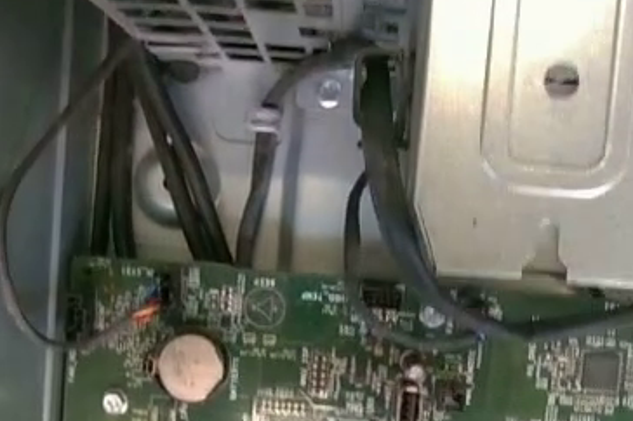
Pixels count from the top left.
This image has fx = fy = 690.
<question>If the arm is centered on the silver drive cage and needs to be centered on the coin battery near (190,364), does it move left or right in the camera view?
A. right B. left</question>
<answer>B</answer>
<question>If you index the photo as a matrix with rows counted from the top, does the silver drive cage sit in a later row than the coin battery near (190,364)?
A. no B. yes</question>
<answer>A</answer>
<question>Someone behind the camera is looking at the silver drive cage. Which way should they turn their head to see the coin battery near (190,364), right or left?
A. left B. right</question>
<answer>A</answer>
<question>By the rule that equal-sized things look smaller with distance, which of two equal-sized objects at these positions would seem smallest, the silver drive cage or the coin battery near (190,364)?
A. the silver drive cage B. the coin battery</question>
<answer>B</answer>
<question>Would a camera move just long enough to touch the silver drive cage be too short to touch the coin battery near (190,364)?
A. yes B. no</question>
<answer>A</answer>
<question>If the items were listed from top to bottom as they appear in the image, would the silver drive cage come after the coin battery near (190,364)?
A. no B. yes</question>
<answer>A</answer>
